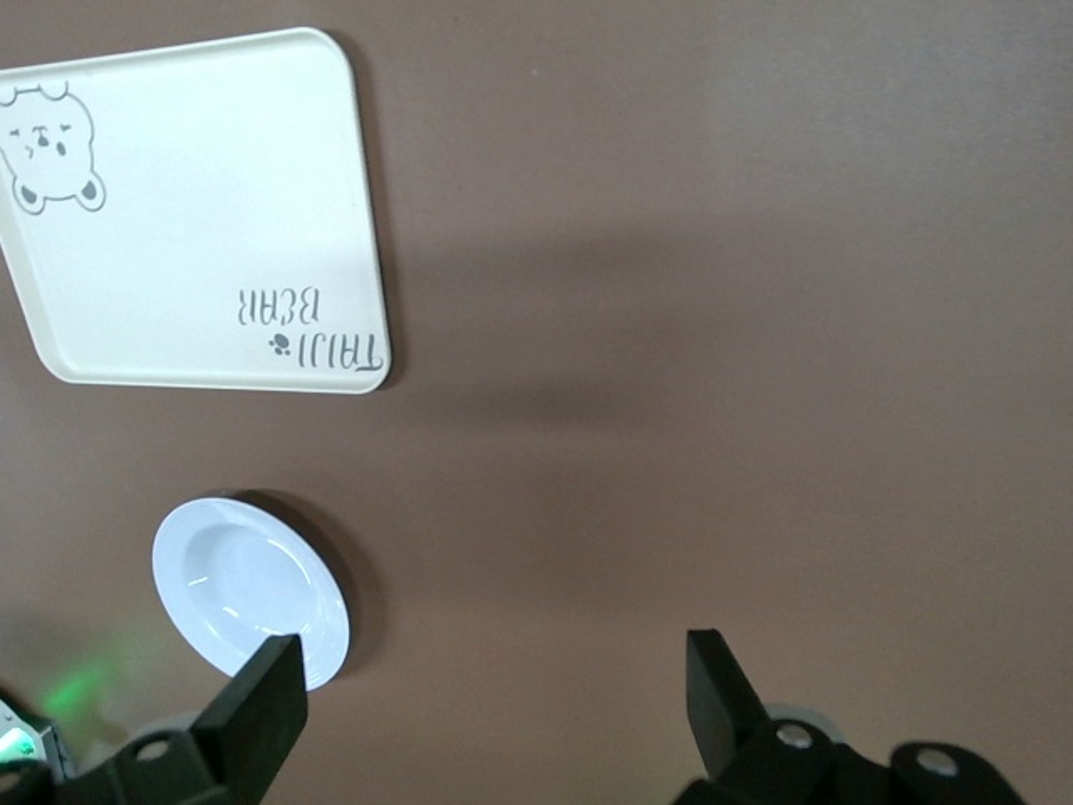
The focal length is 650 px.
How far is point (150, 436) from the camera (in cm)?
62.8
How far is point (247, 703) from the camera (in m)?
0.119
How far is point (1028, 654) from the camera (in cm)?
45.2
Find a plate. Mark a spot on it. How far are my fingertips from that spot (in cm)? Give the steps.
Where the fingertips would meet: at (497, 641), depth ≈ 16.4 cm
Plate: at (252, 589), depth ≈ 64.0 cm
Ahead = object depth - fingertip depth = 64.0 - 16.4 = 47.6 cm
Right of the fingertips ≈ -27.5 cm
Down from the fingertips ≈ 12.3 cm
Total distance = √(ahead² + right² + down²) = √(47.6² + (-27.5)² + 12.3²) = 56.3 cm
